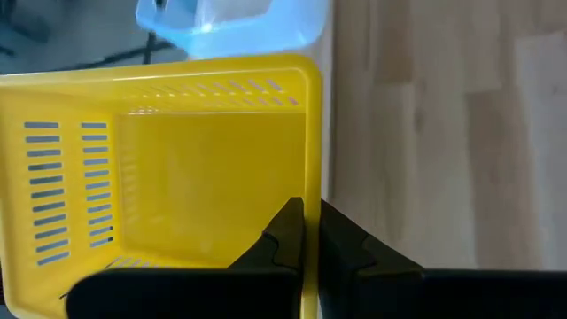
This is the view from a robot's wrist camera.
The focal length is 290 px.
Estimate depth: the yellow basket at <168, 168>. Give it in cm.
About 18.8 centimetres.
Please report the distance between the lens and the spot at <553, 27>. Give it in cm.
About 25.4 centimetres.
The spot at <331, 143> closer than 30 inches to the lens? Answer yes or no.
Yes.
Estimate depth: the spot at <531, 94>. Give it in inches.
About 9.8 inches.
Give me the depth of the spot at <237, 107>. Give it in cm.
About 16.2 centimetres.
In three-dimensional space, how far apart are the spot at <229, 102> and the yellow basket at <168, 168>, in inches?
About 2.8 inches.
